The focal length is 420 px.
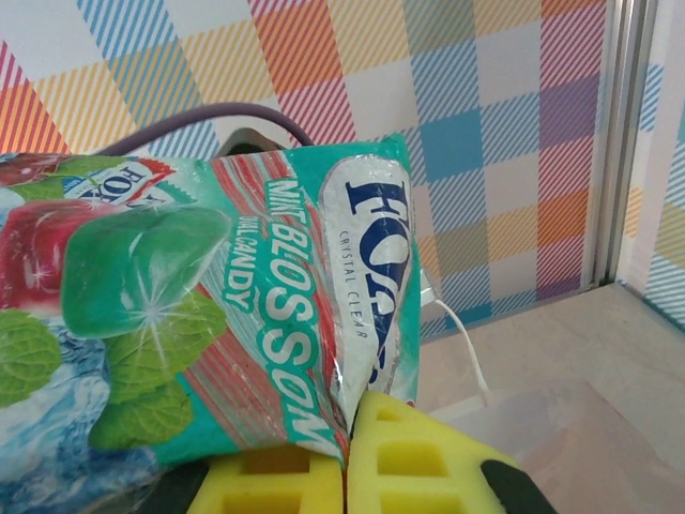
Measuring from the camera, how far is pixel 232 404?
6.3 centimetres

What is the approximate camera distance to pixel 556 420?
533 millimetres

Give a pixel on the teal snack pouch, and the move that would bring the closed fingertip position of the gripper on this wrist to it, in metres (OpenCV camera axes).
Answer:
[193, 321], offset (-0.025, -0.025, -0.025)

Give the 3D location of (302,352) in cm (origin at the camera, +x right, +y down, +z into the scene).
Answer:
(-0.6, 1.6, 7.0)

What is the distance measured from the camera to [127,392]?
0.062 metres

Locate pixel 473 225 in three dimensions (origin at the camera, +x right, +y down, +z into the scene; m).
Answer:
(0.215, -0.052, 0.665)

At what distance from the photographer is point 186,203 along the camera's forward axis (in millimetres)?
90

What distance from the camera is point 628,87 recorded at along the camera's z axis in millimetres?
565

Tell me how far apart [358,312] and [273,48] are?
48.7 centimetres

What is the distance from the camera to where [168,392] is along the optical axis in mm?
63

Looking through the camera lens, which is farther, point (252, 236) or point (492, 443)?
point (492, 443)

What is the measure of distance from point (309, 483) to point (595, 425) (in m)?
0.586

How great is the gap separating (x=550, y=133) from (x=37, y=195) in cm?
66.1

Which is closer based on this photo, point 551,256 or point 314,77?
point 314,77

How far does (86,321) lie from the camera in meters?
0.067

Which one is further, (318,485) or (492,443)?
(492,443)

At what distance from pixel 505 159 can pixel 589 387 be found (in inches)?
13.24

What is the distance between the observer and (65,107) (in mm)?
487
